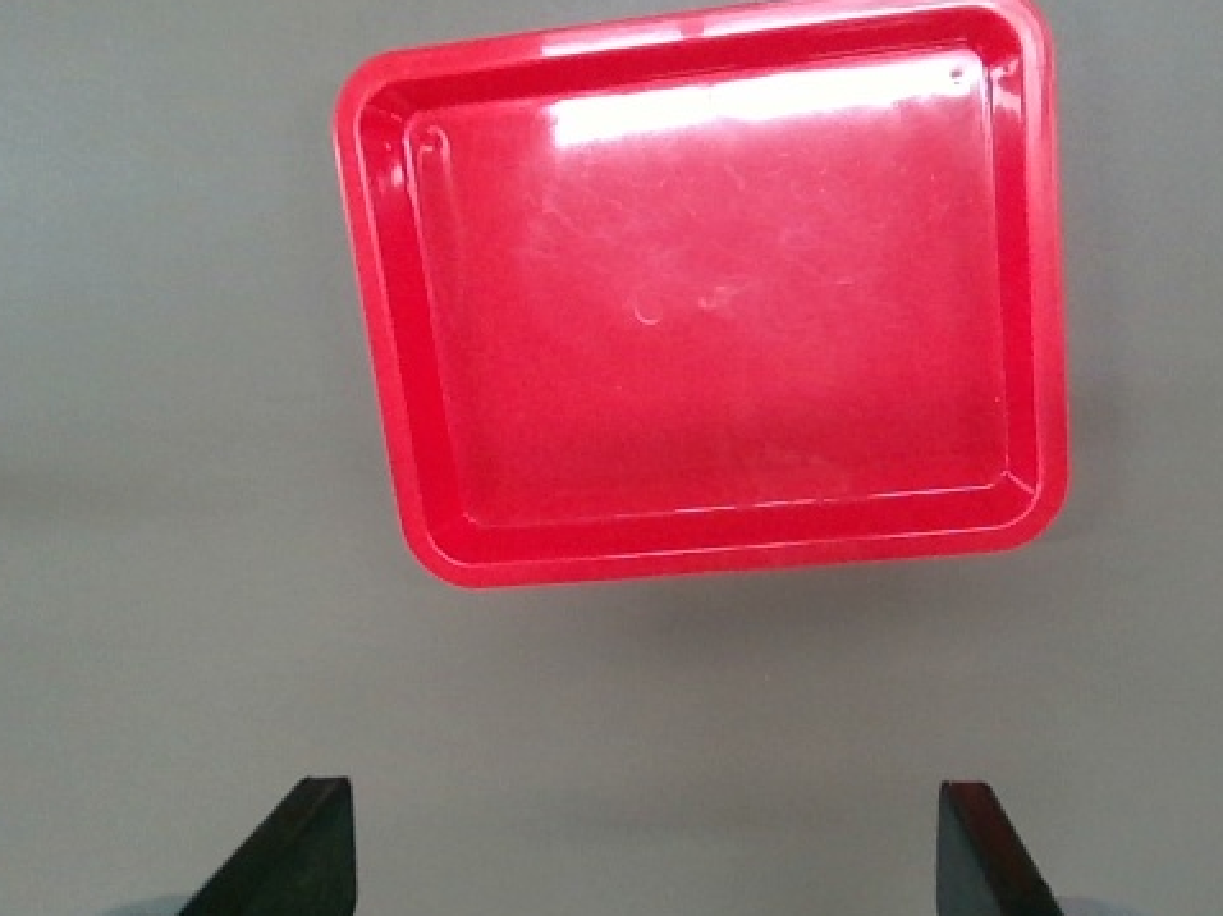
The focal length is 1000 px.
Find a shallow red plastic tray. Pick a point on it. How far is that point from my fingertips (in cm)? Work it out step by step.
Where the fingertips would meet: at (649, 803), depth ~ 16.4 cm
Shallow red plastic tray: at (712, 275), depth ~ 49.2 cm
Forward = object depth - fingertip depth = 49.2 - 16.4 = 32.8 cm
Right of the fingertips ~ 1.1 cm
Down from the fingertips ~ -13.8 cm
Straight-line distance = sqrt(forward**2 + right**2 + down**2) = sqrt(32.8**2 + 1.1**2 + (-13.8)**2) = 35.6 cm
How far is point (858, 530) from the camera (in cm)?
48.9
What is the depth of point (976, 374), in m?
0.49
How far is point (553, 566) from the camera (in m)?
0.50
